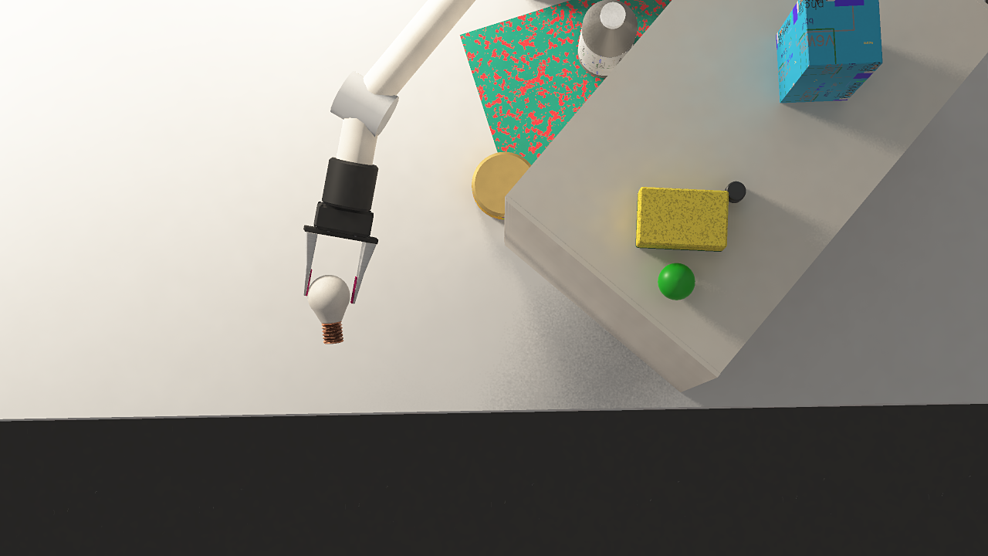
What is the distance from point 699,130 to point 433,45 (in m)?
0.383

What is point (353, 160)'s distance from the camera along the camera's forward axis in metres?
2.348

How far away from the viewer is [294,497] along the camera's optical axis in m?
3.347

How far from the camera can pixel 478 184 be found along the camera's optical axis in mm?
2519

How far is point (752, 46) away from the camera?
6.997 feet

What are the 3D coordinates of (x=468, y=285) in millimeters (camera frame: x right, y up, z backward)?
(-34, -10, -2544)

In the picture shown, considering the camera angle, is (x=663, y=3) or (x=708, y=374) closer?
(x=708, y=374)

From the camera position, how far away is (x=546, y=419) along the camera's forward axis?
335.8cm

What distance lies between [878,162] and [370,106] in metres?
0.607

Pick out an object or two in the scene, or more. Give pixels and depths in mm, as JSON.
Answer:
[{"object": "can", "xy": [496, 181], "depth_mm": 2519}, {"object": "box", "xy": [827, 49], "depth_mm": 1929}]

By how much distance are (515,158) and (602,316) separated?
0.817 feet

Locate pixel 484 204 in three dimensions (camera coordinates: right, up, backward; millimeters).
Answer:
(-12, 95, -2517)

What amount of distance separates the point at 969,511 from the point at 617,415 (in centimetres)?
62.0

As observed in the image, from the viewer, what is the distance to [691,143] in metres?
2.123

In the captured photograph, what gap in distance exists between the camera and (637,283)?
2109 mm

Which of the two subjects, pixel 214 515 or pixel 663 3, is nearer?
pixel 663 3

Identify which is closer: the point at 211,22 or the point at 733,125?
the point at 733,125

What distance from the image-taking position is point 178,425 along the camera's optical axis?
335.9cm
